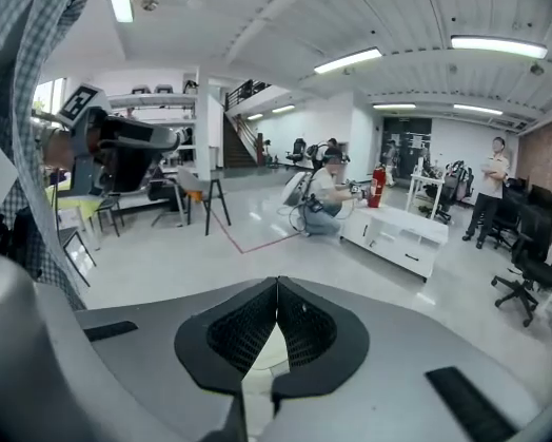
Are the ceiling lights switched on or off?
Switched on

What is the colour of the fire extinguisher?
Red

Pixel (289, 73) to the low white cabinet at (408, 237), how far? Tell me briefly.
Roughly 4.02 meters in a straight line.

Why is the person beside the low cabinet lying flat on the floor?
The person beside the low cabinet is not lying flat but is crouching or kneeling.

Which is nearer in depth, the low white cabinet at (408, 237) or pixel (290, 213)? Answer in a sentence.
The low white cabinet at (408, 237) is nearer the lens.

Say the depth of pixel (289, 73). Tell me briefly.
Roughly 2.78 meters.

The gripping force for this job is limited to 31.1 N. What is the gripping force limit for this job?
The gripping force limit for this job is 31.1 N.

